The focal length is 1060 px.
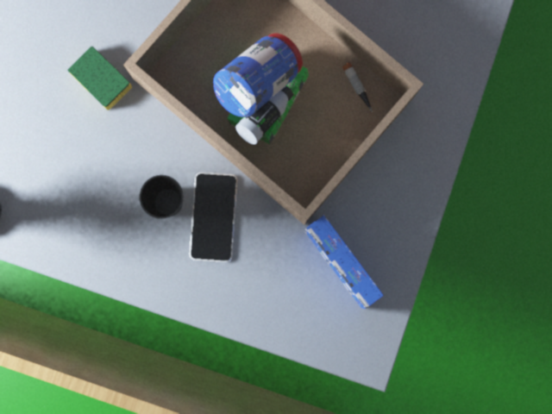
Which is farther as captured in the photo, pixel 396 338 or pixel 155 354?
pixel 155 354

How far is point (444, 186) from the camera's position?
6.116ft

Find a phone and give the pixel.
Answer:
(213, 217)

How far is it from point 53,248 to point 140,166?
209 millimetres

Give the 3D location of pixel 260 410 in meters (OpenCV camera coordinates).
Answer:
(-0.029, 0.392, 2.034)

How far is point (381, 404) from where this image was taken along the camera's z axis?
2.506 metres

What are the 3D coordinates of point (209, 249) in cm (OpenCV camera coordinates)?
(-11.7, 7.5, 184.7)

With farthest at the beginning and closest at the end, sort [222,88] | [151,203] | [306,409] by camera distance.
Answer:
[306,409]
[151,203]
[222,88]

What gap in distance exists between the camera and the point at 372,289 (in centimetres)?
175.5

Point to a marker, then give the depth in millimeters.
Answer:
(356, 84), 1860 millimeters

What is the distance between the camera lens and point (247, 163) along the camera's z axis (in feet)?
5.733

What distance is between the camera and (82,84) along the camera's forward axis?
1.843 meters

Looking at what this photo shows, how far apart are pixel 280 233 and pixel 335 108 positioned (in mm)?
242

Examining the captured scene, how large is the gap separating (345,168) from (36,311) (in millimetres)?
1050

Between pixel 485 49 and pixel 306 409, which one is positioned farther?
pixel 306 409

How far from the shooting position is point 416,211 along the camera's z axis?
1.861m

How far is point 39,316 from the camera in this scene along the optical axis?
7.887ft

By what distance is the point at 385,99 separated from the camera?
6.148ft

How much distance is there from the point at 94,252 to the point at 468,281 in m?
1.035
